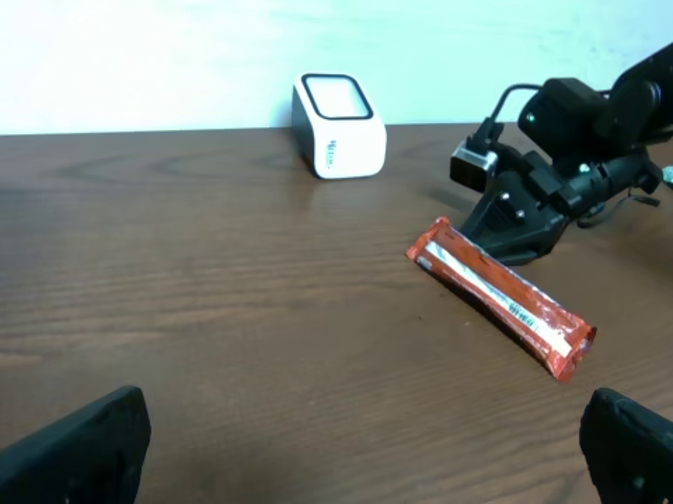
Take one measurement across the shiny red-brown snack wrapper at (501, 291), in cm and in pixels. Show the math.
Real size ≈ 16.0 cm
Opposite edges: (427, 231), (581, 357)
Apparent size = √((581 − 427)² + (357 − 231)²) = 199 px
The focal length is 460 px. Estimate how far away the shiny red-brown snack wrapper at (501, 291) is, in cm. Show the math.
Depth = focal length × real size ÷ apparent size = 460 × 16.0 ÷ 199 = 37.0 cm
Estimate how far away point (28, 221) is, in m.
0.385
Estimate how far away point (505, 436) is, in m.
0.287
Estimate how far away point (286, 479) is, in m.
0.245
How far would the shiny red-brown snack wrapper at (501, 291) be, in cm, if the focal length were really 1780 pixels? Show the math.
Depth = focal length × real size ÷ apparent size = 1780 × 16.0 ÷ 199 = 143.1 cm
